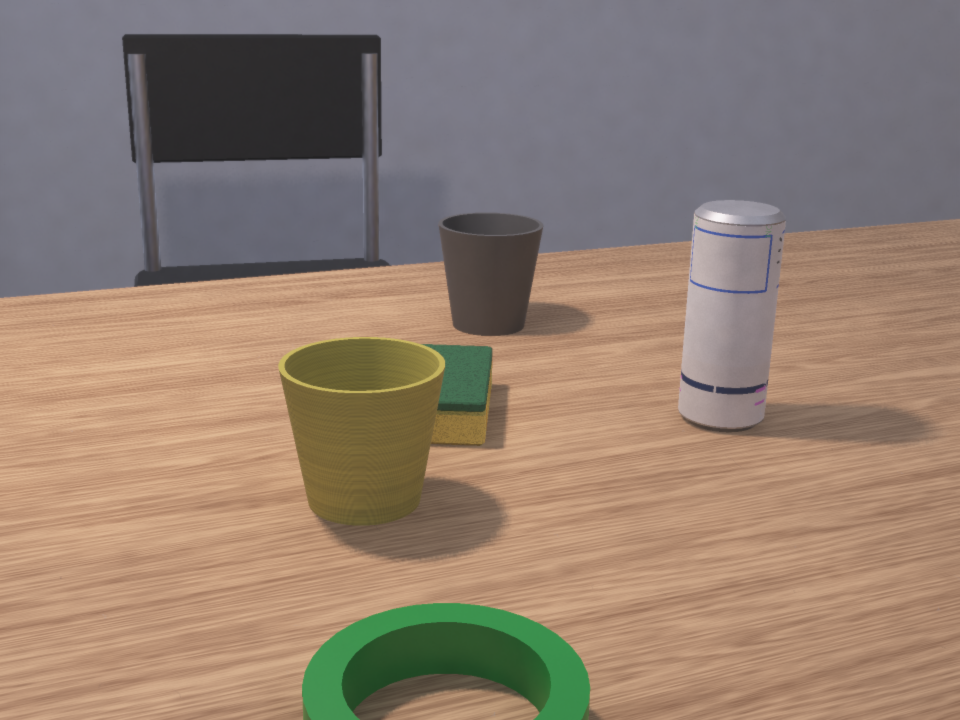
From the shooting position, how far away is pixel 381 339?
2.028 feet

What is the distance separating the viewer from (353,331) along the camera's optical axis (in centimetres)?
87.4

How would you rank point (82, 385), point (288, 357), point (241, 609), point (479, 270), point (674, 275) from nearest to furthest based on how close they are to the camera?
point (241, 609) < point (288, 357) < point (82, 385) < point (479, 270) < point (674, 275)

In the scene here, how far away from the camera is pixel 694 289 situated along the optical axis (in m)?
0.687

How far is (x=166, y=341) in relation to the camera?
84.3 centimetres

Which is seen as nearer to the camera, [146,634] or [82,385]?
[146,634]

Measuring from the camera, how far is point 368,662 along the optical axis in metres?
0.443

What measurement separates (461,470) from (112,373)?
0.912 feet

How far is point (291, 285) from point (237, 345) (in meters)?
0.161

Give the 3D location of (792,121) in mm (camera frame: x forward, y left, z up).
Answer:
(3221, -874, 667)

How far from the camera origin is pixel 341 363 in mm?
618

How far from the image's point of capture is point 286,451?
0.663 m

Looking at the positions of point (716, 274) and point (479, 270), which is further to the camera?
point (479, 270)

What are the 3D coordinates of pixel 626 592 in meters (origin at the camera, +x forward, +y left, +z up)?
(0.524, -0.067, -0.106)

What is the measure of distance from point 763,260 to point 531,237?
223 mm

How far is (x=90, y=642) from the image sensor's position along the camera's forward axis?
0.478m

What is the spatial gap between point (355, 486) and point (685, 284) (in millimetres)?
526
